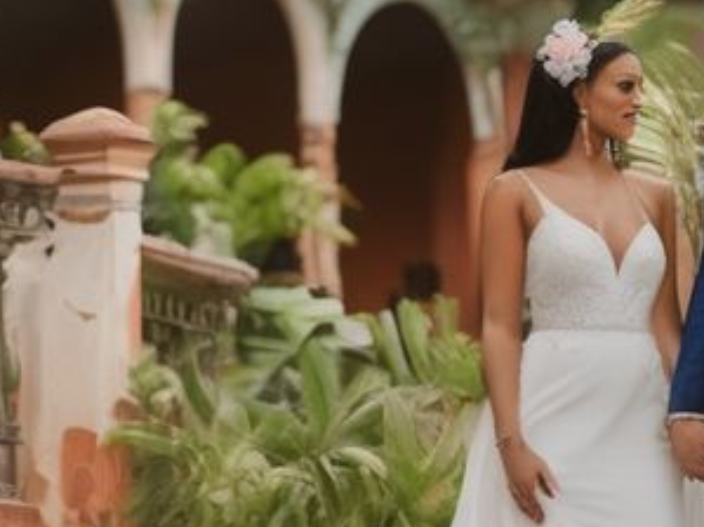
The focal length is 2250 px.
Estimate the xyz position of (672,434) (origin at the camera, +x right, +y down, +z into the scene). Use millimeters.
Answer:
(609, 325, 4262)

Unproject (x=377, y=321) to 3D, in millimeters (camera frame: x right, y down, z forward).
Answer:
(115, 257, 9981)

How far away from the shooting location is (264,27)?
20.7 meters

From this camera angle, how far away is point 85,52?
20.6m

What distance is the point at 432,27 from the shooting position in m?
20.2

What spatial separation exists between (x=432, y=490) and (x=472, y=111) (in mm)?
11086

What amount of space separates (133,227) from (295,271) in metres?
7.17

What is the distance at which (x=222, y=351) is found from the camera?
33.9 ft

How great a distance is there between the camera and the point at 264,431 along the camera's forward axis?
826 centimetres

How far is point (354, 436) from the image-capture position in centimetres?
835

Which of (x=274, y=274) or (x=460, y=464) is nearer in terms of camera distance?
(x=460, y=464)

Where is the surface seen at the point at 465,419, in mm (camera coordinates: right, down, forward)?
(423, 587, 8402)

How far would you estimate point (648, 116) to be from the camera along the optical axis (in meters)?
8.29

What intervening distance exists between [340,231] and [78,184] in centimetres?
680

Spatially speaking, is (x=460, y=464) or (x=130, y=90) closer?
(x=460, y=464)

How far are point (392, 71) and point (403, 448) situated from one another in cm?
1398

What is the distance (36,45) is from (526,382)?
16.7 meters

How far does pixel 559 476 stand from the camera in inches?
169

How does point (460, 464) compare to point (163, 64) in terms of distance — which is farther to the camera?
point (163, 64)

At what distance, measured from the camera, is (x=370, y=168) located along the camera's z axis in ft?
71.5

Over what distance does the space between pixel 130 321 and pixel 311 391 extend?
754 mm
